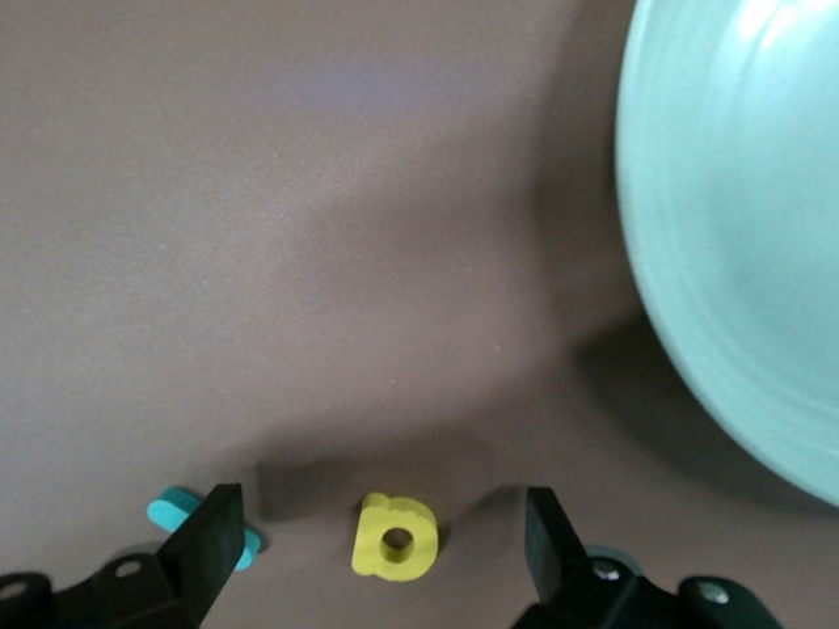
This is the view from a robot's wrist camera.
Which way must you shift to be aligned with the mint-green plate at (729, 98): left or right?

right

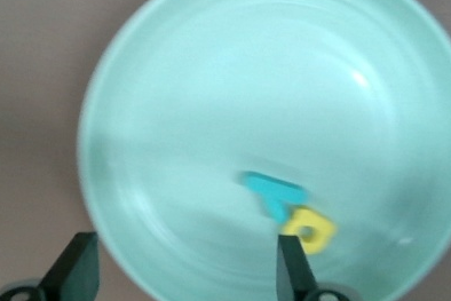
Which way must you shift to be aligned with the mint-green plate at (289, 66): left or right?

right

